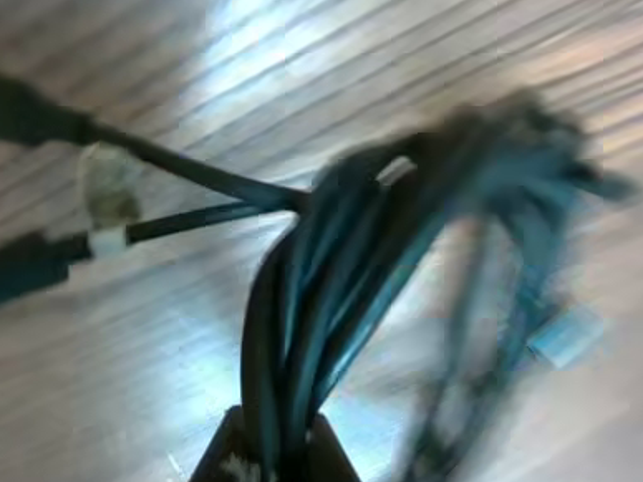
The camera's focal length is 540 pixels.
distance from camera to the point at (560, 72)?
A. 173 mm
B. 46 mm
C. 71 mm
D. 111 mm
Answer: A. 173 mm
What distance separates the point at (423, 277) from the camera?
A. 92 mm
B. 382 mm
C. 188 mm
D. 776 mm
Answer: C. 188 mm
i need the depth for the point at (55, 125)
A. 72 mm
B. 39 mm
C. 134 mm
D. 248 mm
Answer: C. 134 mm
